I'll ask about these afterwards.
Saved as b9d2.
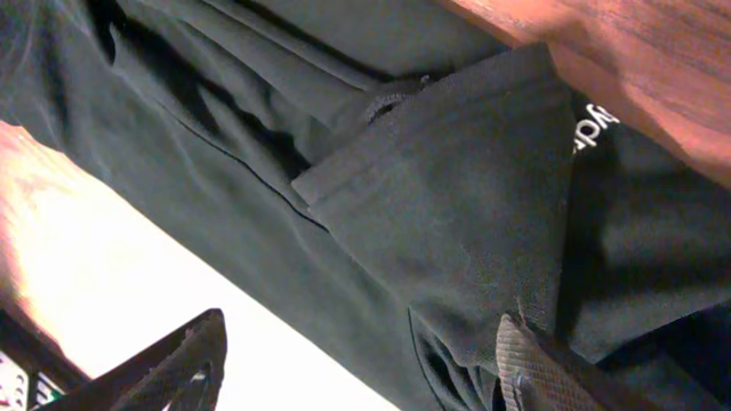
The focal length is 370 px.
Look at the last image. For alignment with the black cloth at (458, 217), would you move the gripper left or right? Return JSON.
{"value": "right"}

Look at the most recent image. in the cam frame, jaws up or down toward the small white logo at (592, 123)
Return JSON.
{"value": "up"}

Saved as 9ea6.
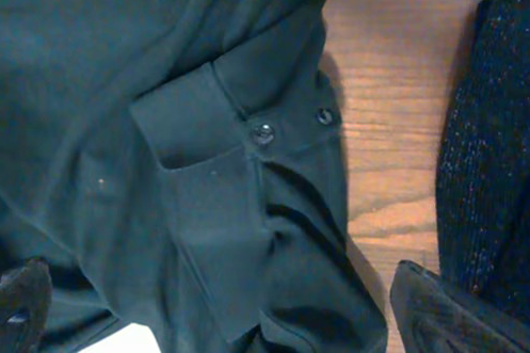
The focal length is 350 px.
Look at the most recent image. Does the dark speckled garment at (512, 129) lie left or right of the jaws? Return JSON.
{"value": "right"}

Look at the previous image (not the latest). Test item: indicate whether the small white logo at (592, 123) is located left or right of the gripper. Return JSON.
{"value": "right"}

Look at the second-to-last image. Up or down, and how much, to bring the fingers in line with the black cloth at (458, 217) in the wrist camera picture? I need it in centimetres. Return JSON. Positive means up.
{"up_cm": 0.4}

